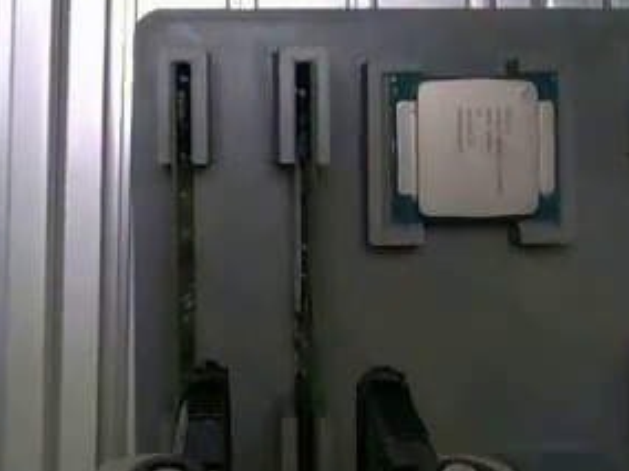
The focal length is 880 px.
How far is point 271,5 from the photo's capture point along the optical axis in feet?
0.914

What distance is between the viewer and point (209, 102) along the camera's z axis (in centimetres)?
27.3

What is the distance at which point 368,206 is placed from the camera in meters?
0.274

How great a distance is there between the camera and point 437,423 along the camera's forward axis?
11.43 inches

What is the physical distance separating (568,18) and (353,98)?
2.95 inches

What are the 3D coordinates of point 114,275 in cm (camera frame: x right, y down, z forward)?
(-6.5, 1.3, 28.1)

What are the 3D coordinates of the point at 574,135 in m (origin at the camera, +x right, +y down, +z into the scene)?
(0.081, -0.032, 0.283)

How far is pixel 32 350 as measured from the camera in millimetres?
278

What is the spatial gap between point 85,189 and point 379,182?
0.094 meters

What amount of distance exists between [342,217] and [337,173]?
1.4 cm

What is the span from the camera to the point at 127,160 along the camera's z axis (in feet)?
0.911

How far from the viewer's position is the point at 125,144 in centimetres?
27.7

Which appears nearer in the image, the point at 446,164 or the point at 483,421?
the point at 446,164

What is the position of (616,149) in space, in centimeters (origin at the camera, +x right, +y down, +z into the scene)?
(9.7, -2.8, 29.1)

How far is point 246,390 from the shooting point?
0.926ft

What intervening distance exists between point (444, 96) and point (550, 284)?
0.235 feet

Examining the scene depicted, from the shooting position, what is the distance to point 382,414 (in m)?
0.139

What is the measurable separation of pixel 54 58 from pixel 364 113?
0.101 m

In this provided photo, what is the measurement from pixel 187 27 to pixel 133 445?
13.6 centimetres
